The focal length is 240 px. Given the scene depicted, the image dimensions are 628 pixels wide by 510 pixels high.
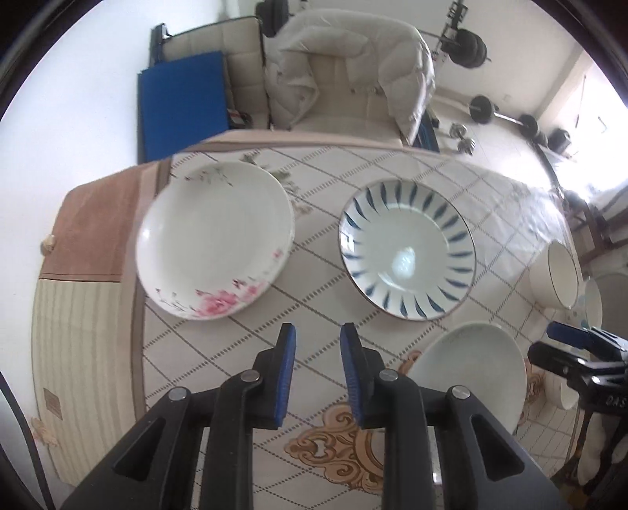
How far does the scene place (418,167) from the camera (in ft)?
1.095

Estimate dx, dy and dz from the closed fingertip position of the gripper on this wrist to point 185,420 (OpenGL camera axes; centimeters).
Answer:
(-4.0, -1.2, 7.6)

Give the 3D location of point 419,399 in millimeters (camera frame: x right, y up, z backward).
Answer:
(32, -41, -61)

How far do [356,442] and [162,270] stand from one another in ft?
1.033

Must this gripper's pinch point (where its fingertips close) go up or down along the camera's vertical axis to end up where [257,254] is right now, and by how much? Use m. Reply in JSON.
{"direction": "up", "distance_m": 0.051}

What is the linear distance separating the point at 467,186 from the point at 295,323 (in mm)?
346

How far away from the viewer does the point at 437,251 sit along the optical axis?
288 millimetres

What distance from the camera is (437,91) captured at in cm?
156.8

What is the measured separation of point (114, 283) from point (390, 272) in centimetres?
38.4

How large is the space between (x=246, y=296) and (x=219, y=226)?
0.345 ft

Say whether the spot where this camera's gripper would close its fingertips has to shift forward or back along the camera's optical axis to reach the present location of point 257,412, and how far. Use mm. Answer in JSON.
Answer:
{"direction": "back", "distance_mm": 66}

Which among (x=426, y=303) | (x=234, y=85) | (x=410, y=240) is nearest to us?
(x=426, y=303)

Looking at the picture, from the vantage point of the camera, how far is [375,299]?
10.11 inches

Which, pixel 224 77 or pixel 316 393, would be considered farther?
pixel 224 77

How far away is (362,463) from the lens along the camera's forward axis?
0.202m

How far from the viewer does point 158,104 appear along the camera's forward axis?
1.761 ft

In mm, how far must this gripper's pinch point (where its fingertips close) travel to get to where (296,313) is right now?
132

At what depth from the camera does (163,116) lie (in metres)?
0.565

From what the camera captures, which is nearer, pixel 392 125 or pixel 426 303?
pixel 426 303

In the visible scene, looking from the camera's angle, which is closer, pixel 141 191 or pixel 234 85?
pixel 141 191

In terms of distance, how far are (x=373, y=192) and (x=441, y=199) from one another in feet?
0.331

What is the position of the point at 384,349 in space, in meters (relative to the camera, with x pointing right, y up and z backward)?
(0.076, -0.091, -0.248)

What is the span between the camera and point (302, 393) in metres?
0.231

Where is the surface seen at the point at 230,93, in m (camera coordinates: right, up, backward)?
(-0.327, 0.665, -0.699)

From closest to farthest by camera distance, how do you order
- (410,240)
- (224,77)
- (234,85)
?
(410,240), (224,77), (234,85)

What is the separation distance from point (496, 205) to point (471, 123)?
6.438 ft

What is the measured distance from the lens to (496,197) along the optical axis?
0.327 meters
